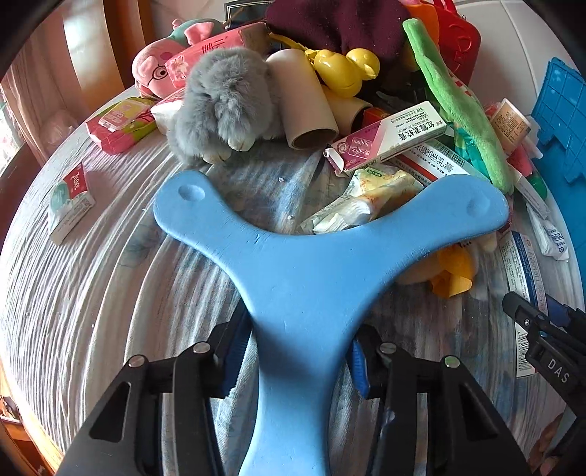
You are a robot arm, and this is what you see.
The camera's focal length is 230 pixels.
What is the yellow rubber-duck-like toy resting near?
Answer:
It is next to the brown cardboard tubes.
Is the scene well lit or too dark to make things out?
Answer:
Well lit
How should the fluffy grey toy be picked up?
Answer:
Gently, around its soft body
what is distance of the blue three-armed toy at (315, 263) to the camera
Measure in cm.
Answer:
10.3 centimetres
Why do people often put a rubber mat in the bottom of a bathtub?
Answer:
It gives their feet grip so they are less likely to slip.
